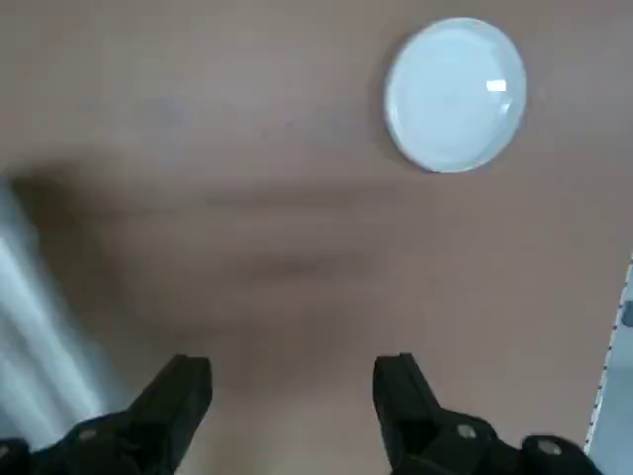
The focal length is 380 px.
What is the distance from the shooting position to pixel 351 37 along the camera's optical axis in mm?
464

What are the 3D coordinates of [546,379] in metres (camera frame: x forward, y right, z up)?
(0.647, 0.387, -0.236)

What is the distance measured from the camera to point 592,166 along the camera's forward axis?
0.555 metres

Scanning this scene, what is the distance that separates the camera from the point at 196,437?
581mm

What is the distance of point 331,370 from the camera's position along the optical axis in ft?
1.901

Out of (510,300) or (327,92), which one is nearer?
(327,92)

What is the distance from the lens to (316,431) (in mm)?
605

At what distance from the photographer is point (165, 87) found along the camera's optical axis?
0.449 meters

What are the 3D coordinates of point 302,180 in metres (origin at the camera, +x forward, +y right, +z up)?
(0.500, -0.023, 0.080)

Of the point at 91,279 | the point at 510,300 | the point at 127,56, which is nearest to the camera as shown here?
the point at 127,56

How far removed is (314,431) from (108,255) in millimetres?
404

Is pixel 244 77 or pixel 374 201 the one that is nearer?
pixel 244 77

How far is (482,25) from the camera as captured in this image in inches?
18.51

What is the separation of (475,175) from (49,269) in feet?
1.897

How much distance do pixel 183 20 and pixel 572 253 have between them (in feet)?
2.068

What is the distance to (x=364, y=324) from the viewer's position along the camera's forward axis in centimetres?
56.7

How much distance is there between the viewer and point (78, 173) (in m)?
0.460

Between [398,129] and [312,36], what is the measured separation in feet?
0.507

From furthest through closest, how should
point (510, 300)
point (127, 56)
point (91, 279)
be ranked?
1. point (510, 300)
2. point (91, 279)
3. point (127, 56)

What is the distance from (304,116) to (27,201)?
0.353 metres

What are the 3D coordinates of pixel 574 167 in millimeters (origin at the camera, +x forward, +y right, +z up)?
(551, 370, 107)

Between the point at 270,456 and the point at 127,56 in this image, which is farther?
the point at 270,456

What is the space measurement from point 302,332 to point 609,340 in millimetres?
529
